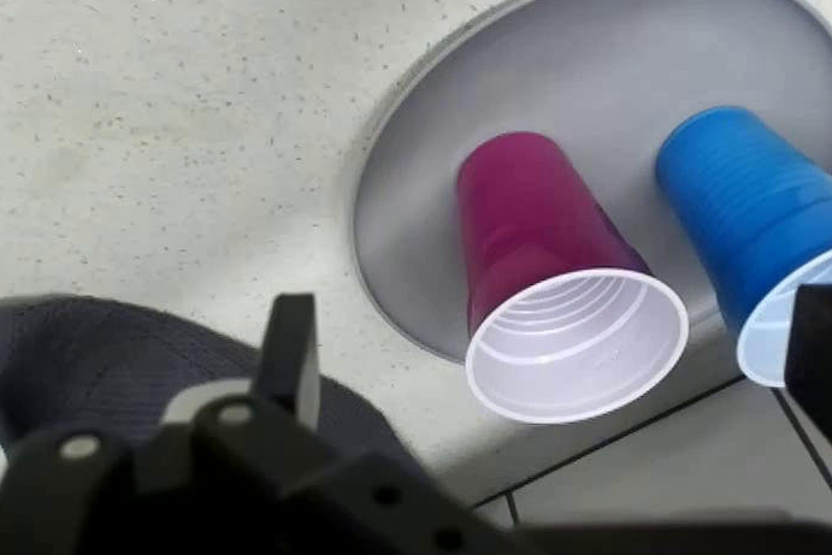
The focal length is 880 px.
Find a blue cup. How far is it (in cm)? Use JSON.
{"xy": [784, 232], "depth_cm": 36.4}
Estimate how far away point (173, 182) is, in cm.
42.1
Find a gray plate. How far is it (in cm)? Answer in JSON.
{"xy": [629, 46], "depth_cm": 40.8}
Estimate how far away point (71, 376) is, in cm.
48.9
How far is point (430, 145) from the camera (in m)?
0.43
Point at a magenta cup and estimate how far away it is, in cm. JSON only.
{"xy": [576, 320], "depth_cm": 41.6}
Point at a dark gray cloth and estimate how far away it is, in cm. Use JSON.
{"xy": [88, 359], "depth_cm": 48.2}
